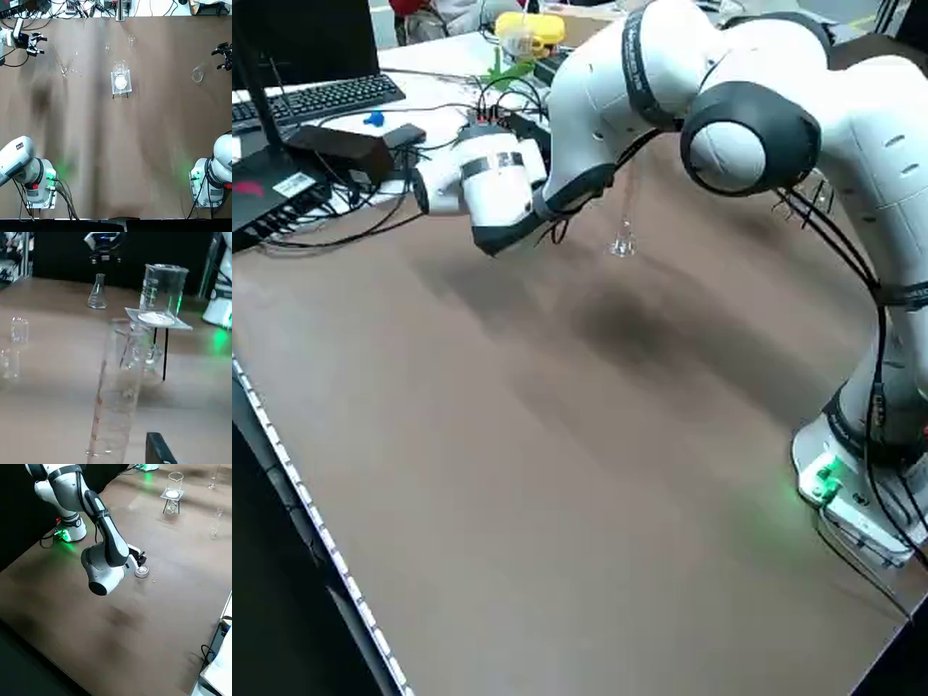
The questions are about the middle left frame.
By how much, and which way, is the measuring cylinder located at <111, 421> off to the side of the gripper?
3.0 cm right

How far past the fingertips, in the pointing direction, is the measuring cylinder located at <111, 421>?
5.3 cm

